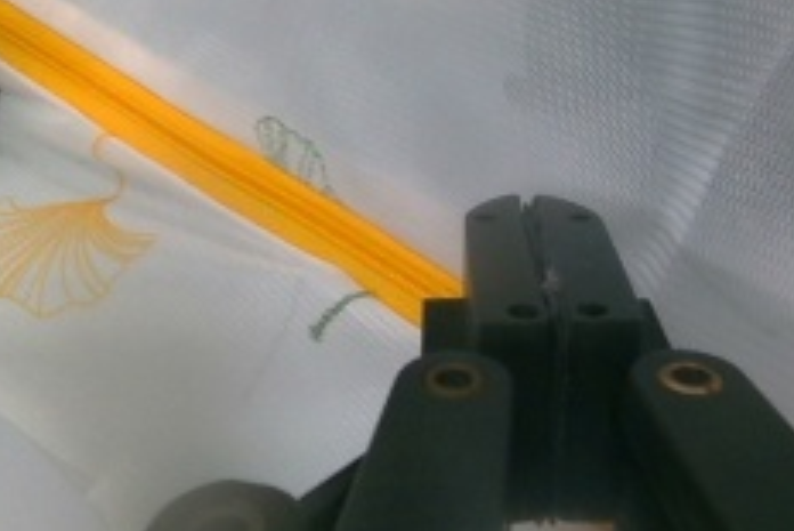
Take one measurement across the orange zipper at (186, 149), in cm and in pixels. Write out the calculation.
True span ≈ 1.5 cm
Edge pixels: (173, 173), (205, 120)
Span in the image = √((205 − 173)² + (173 − 120)²) = 62 px
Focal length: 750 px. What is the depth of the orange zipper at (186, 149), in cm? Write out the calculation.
Distance = focal length × true span ÷ span in the image = 750 × 1.5 ÷ 62 = 18.1 cm
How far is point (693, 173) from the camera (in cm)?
15.5
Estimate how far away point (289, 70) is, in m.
0.178
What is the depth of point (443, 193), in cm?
16.9
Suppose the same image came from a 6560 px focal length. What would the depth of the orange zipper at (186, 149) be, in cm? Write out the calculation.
Distance = focal length × true span ÷ span in the image = 6560 × 1.5 ÷ 62 = 158.7 cm
